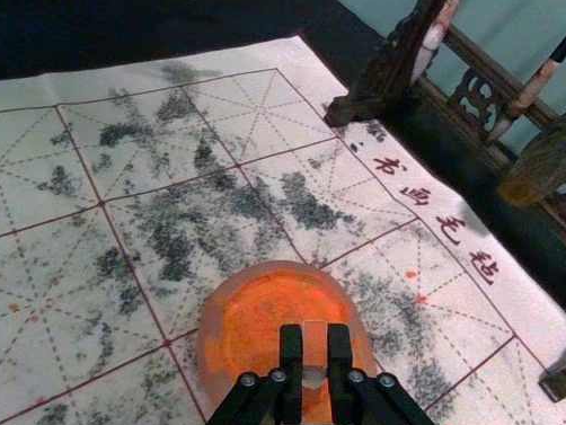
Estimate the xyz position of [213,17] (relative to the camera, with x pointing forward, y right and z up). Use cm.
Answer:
(44.8, -7.1, 20.0)

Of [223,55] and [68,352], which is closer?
[68,352]

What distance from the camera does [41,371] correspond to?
8.52 inches

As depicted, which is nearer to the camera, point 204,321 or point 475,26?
point 204,321

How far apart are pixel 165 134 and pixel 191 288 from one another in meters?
0.129

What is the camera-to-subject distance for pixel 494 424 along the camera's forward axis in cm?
24.6

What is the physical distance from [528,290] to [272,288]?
0.621ft

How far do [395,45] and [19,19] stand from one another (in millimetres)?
315

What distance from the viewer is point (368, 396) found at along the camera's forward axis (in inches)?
5.03

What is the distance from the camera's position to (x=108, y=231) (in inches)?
10.60

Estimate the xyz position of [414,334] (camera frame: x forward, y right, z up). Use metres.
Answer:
(0.271, 0.080, -0.074)

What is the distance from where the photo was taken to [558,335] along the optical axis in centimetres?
29.3

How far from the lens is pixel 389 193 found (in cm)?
34.4

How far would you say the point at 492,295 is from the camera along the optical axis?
11.83 inches

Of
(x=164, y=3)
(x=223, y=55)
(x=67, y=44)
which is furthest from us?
(x=164, y=3)

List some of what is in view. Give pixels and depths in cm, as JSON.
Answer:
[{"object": "block", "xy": [315, 342], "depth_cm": 15.6}, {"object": "dish", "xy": [245, 313], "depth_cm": 24.0}]

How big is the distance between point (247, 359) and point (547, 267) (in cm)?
24.1

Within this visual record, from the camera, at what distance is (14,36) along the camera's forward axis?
1.174 ft
